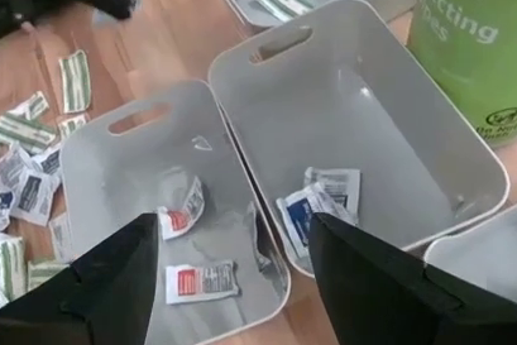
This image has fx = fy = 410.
Give your best guess for how wide the small white packet at (206,283) is. Give it in cm.
Answer: 2.6
Roughly how far is the blue label at (298,209) from the small white packet at (206,283) in the actual scene in cm?
Answer: 9.7
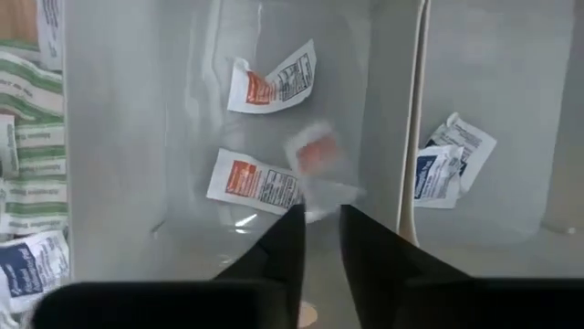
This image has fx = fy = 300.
Give your best guess for how wide the smaller curled packet at (323,170) is. Give it in cm.
Answer: 3.4
Roughly how far is the smaller curled packet at (323,170) from the larger antibiotic ointment packet at (260,96) in the actual scene in cm?
Answer: 6.1
